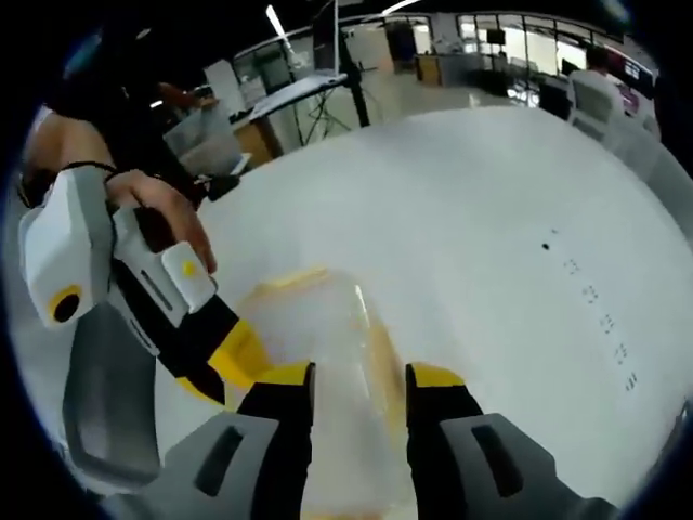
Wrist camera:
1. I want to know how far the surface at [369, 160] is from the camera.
39.1 centimetres
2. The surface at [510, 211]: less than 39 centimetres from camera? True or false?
True
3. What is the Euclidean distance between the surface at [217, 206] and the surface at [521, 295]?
59.1 centimetres
